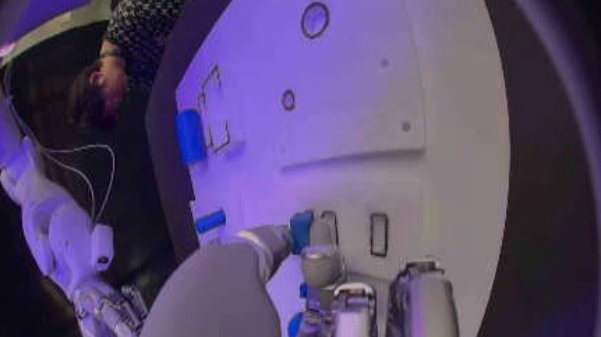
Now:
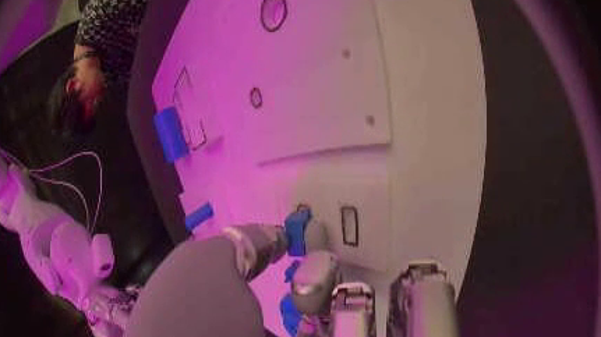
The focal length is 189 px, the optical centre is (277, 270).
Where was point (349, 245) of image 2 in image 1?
[376, 256]
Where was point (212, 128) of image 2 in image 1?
[236, 131]
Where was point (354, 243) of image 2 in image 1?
[382, 253]
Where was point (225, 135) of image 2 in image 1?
[248, 140]
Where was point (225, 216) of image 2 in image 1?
[238, 223]
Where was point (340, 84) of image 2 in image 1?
[377, 90]
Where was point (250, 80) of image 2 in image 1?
[284, 82]
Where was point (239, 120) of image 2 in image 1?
[267, 122]
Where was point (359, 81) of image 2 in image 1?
[395, 89]
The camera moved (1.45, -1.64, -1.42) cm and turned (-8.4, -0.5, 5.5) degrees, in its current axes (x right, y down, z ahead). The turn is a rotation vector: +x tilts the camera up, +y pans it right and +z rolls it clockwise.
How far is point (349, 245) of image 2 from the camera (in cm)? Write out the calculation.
Same point in image 1: (376, 256)
Lens distortion: too large to triangulate
Depth: about 12.6 cm
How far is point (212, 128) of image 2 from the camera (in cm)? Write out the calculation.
Same point in image 1: (236, 131)
Lens distortion: too large to triangulate
Depth: about 15.8 cm
